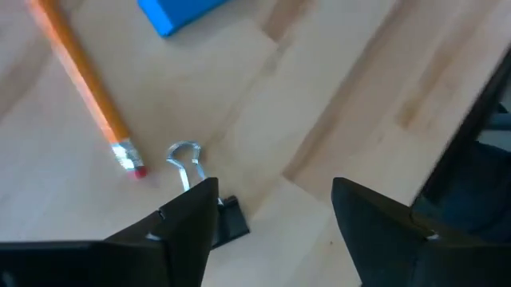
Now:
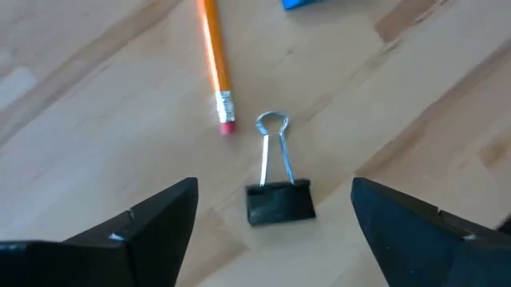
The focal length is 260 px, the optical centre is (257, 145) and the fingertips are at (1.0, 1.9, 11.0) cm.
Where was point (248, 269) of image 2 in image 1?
out of view
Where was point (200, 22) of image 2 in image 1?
[76, 80]
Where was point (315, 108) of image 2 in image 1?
[224, 127]
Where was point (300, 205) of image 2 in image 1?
[234, 223]
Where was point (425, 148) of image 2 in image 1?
[342, 132]
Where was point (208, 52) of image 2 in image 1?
[94, 108]
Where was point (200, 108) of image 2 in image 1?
[104, 161]
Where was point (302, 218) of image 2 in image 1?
[237, 237]
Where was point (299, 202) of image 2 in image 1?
[232, 220]
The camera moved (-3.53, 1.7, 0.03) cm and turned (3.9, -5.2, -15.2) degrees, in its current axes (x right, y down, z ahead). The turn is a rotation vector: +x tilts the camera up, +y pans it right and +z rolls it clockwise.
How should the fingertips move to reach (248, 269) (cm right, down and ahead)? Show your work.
In image 1: out of view, so can't triangulate
Depth ≈ 14.6 cm
Right of the camera = (x − centre x) × depth / focal length = (248 − 257) × 14.6 / 260 = -0.5 cm
Down from the camera = (y − centre y) × depth / focal length = (269 − 145) × 14.6 / 260 = 7.0 cm
From the fingertips = (right, down, depth) − fingertips = (-0.5, 7.0, 14.6) − (1.0, 1.9, 11.0) = (-1.5, 5.1, 3.6) cm
Between the fingers? no
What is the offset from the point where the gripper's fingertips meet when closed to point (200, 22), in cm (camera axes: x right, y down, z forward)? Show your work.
In image 1: (76, 80)
Lens distortion: small
Corrected for the turn = (76, 80) rotated by (-3.9, 5.2, 15.2) degrees = (131, 62)
Parallax in x = 131 − 200 = -69 px
Pixels from centre = 131 − 257 = -126 px
Depth = (focal length × move right − pixels from centre × move ahead) / parallax = (260 × (-3.53) − (-126) × 0.03) / (-69) = (-917.8 − (-3.78)) / (-69) = -914.02 / (-69) = 13.2 cm
Right of the camera = (x − centre x) × depth / focal length = (200 − 257) × 13.2 / 260 = -2.9 cm
Down from the camera = (y − centre y) × depth / focal length = (22 − 145) × 13.2 / 260 = -6.2 cm
From the fingertips = (right, down, depth) − fingertips = (-2.9, -6.2, 13.2) − (1.0, 1.9, 11.0) = (-3.9, -8.1, 2.2) cm
Between the fingers? no
